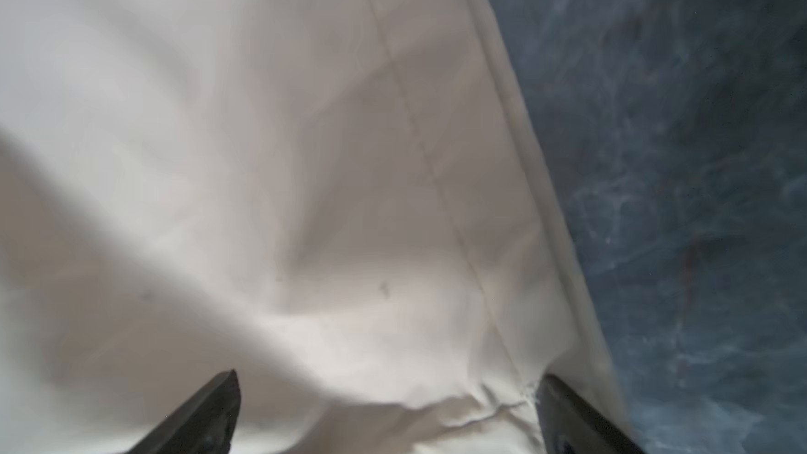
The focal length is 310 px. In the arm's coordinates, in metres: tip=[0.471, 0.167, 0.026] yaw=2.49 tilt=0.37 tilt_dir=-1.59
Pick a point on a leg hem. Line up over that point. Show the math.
Leg hem: pixel (516, 176)
Going straight down, the gripper lands at: (395, 361)
Offset right in the image ≈ 0.036 m
Offset up in the image ≈ 0.060 m
Image right, in the arm's axes = (cos(yaw), sin(yaw)) = (cos(2.49), sin(2.49)) = (-0.795, 0.606)
Image up, in the arm's axes = (-sin(yaw), cos(yaw)) = (-0.606, -0.795)
Move = offset right × image right + offset up × image up = 0.036 × (-0.795, 0.606) + 0.060 × (-0.606, -0.795) = (-0.065, -0.026) m
New position = tip + move = (0.471, 0.167) + (-0.065, -0.026) = (0.406, 0.141) m
Length of the move = √((-0.065)² + (-0.026)²) = 0.070 m
Lined up to begin with (within 0.02 m)? 0.070 ≥ 0.02, so no
